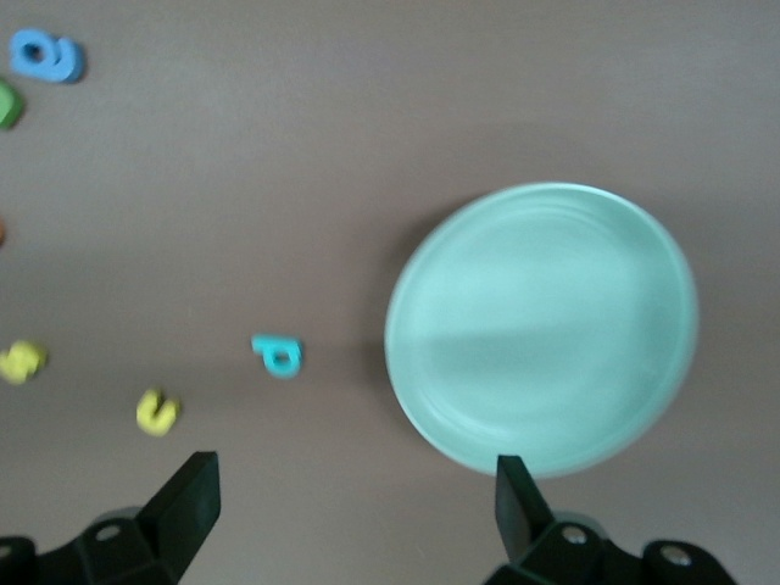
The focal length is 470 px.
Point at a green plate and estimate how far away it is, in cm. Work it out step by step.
Location: (541, 330)
Opposite edges: (429, 442), (653, 218)
Size in the image = sqrt((653 - 429)**2 + (442 - 218)**2) = 317 px
Physical size ~ 20.1 cm
Depth = focal length * physical size / size in the image = 470 * 20.1 / 317 = 29.8 cm
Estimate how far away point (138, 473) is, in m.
0.346
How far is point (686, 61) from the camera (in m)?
0.284
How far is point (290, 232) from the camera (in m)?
0.302
